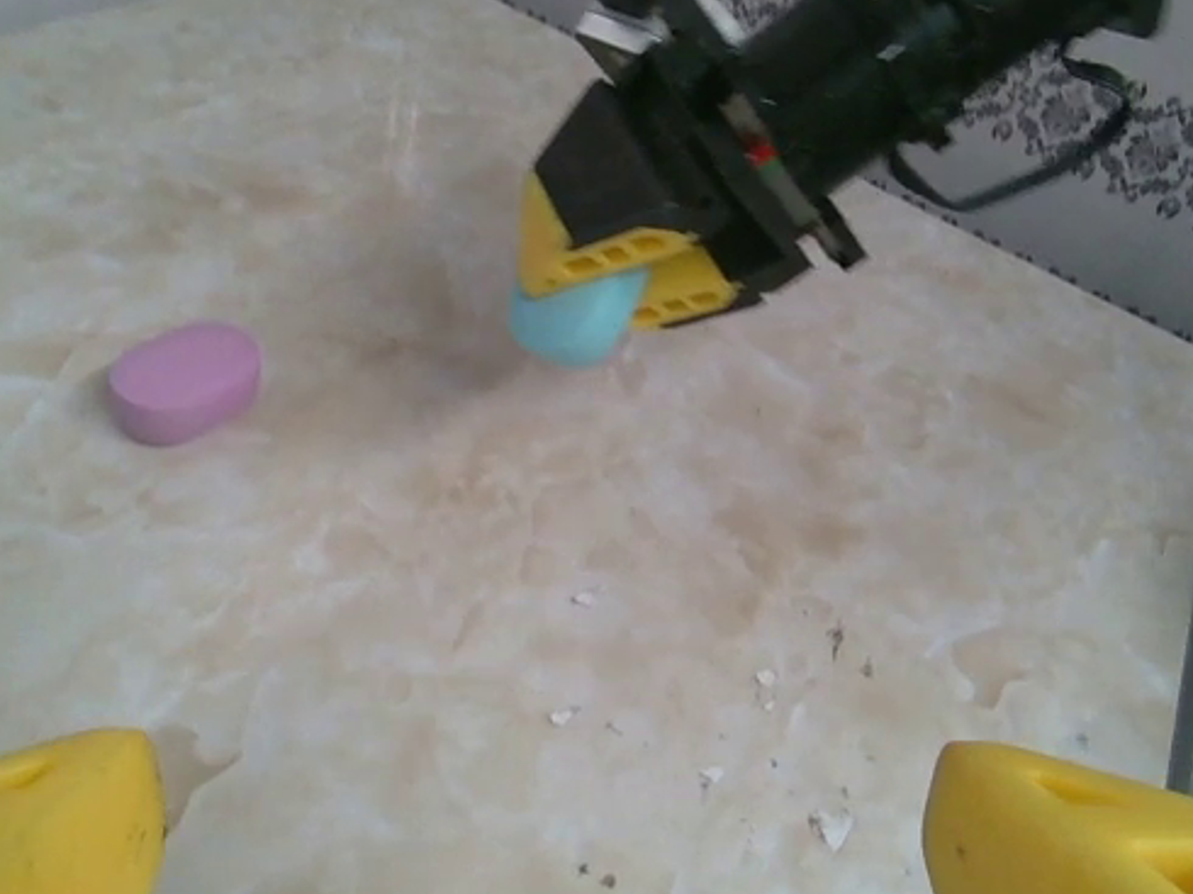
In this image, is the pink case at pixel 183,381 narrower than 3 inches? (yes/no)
yes
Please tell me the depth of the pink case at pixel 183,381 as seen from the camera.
approx. 368 millimeters
